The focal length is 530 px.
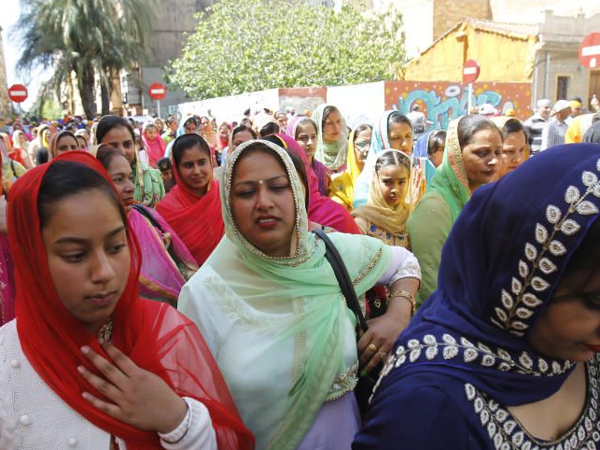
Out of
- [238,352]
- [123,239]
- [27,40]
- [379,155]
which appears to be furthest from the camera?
[27,40]

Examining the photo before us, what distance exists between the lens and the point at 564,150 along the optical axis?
1069 millimetres

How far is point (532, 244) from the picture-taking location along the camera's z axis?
1.03 metres

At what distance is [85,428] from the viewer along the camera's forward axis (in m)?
1.32

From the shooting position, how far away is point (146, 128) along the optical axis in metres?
11.3

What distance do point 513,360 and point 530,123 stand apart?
10303 mm

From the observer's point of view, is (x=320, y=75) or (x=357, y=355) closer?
(x=357, y=355)

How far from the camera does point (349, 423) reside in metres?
1.90

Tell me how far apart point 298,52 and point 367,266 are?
2158cm

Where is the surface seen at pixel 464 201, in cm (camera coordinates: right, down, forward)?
(96, -14, 315)

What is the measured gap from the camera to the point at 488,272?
3.67 ft

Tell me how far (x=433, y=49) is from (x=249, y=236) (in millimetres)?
26043

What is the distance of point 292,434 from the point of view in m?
1.80

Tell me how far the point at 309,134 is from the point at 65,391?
5454mm

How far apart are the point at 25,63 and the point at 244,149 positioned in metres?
30.3

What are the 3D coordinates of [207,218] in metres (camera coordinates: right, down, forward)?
(-0.63, -0.04, 3.66)

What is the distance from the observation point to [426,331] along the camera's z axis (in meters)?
1.17

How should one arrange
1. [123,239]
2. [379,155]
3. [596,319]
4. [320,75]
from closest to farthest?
1. [596,319]
2. [123,239]
3. [379,155]
4. [320,75]

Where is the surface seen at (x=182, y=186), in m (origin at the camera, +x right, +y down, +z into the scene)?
(-0.86, -0.28, 3.92)

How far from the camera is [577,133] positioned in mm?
6742

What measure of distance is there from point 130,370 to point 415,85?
50.5 ft

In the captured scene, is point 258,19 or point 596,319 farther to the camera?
point 258,19

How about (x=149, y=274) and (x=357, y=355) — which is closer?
(x=357, y=355)
